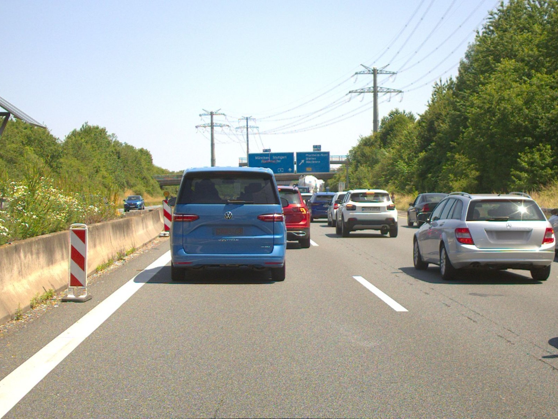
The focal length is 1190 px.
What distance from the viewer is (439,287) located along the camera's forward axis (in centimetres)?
1866

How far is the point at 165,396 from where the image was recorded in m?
8.81

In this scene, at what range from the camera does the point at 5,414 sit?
811cm

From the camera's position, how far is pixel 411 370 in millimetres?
10062

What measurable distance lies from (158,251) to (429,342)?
17612 millimetres

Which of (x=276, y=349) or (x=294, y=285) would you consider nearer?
(x=276, y=349)

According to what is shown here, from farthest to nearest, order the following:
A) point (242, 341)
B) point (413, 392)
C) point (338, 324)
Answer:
1. point (338, 324)
2. point (242, 341)
3. point (413, 392)

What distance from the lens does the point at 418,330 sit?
13.1m

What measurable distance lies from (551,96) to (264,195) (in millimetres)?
51977

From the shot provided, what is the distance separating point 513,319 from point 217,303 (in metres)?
3.98

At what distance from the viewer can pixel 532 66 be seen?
76356 mm

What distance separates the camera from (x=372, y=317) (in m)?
14.4

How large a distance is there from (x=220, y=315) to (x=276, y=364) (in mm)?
4096

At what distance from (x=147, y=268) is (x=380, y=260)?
5.75 meters

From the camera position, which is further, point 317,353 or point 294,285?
point 294,285

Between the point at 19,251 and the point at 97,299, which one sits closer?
the point at 19,251

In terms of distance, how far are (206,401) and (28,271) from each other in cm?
686

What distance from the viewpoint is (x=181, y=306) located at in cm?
1548

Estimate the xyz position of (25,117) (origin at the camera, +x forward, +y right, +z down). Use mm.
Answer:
(17991, -3823, -1386)

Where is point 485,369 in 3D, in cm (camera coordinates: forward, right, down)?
(1024, 177, 135)

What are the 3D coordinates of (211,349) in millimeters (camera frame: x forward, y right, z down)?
(11304, -638, 1315)

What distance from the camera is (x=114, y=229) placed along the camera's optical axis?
24.4 m

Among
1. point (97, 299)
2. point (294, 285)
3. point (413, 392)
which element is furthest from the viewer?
point (294, 285)
